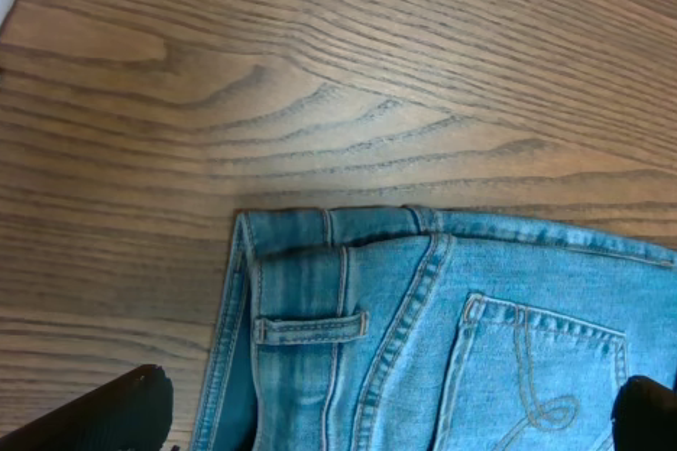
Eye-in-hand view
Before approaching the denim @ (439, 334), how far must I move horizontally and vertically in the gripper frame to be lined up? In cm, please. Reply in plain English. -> In the tool frame, pointing the fingers straight at the denim @ (439, 334) calls for a shift of 2.1 cm right and 7.6 cm down.
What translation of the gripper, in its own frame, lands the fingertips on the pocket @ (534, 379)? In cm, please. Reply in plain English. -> Using the gripper's own axes, the move from the fingertips to the pocket @ (534, 379) is 7.7 cm right, 11.9 cm down and 12.7 cm forward.
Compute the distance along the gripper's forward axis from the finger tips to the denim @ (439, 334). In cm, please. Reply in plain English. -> In the pointing direction, the distance still to close between the jaws and the denim @ (439, 334) is 11.2 cm.
